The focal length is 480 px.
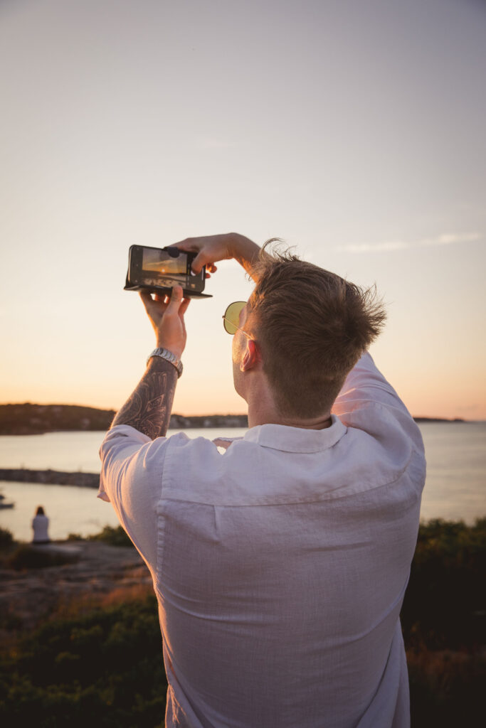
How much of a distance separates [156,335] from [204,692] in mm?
1035

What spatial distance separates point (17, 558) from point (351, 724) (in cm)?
1468

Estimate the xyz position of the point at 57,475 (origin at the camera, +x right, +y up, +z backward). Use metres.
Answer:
(-14.70, -8.85, -38.22)

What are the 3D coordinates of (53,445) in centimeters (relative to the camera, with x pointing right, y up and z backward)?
(-1665, -714, -4216)

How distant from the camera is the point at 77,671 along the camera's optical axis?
5262mm

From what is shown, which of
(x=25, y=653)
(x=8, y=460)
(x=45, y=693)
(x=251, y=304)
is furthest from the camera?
(x=8, y=460)

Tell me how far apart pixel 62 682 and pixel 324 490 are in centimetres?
549

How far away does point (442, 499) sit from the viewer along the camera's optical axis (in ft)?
74.0

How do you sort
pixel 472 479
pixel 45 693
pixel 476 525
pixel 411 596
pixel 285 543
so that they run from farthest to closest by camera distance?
pixel 472 479 → pixel 476 525 → pixel 411 596 → pixel 45 693 → pixel 285 543

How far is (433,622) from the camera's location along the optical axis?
22.5 feet

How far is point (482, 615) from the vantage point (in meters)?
7.01

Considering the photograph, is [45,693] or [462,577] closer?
[45,693]

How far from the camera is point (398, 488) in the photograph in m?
1.18

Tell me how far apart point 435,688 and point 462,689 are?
0.99 ft

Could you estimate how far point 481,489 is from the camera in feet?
83.6

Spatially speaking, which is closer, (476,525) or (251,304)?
(251,304)

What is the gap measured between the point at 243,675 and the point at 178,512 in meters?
0.41

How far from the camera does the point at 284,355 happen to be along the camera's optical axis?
117cm

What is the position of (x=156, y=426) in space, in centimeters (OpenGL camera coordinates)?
(-26, -19, -145)

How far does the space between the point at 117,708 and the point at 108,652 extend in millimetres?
1412

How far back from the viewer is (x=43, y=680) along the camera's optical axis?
517 centimetres

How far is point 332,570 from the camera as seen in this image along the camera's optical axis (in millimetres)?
1060

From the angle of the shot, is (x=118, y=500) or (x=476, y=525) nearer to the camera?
(x=118, y=500)
